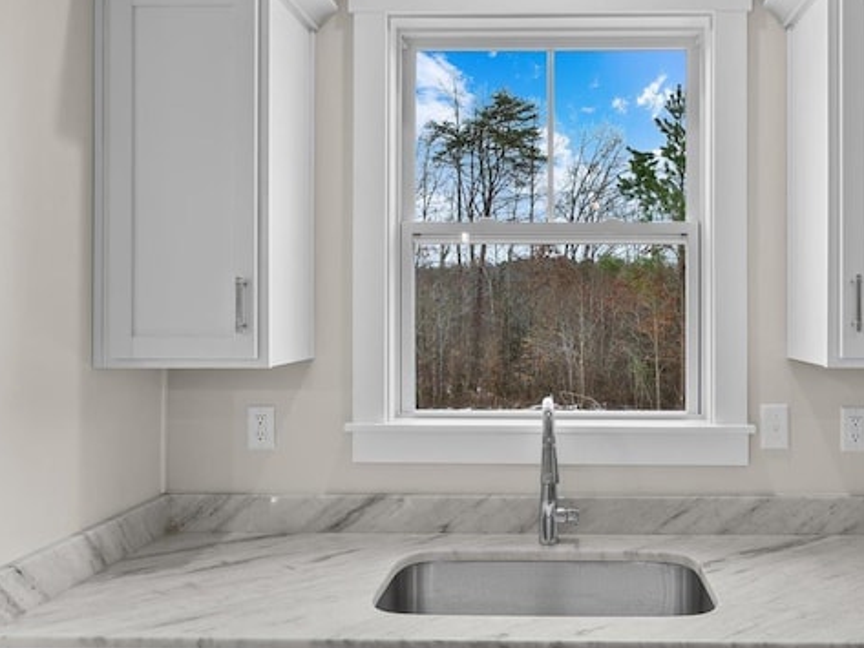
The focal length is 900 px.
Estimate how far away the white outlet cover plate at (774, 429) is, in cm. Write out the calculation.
Endpoints: (774, 403), (774, 450)
Actual span ~ 11.8 cm
Span in pixels = 450 - 403 = 47 px
Distance from the camera = focal length * actual span / span in pixels = 900 * 11.8 / 47 = 226.0 cm
